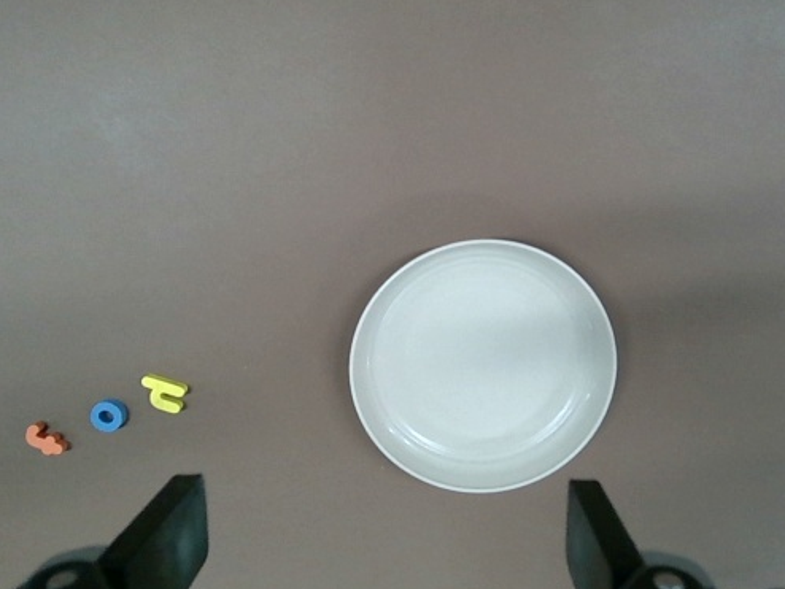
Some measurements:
the plate at <483, 346> ahead of fingertips along the approach axis: 30.5 cm
side offset from the fingertips to the plate at <483, 346>: 5.2 cm right
